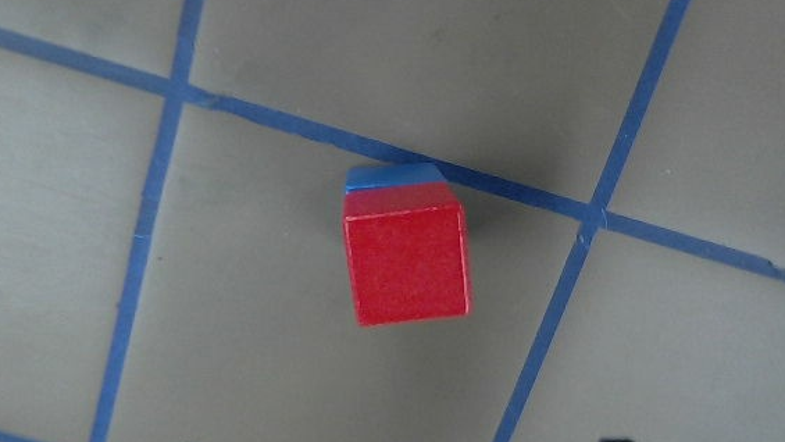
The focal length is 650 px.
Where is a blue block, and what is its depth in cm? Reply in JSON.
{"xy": [403, 174], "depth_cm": 32.1}
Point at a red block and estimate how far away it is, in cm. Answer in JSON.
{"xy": [403, 231], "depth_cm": 25.9}
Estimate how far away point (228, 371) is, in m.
0.38
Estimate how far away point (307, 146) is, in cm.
34.6
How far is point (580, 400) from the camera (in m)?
0.38
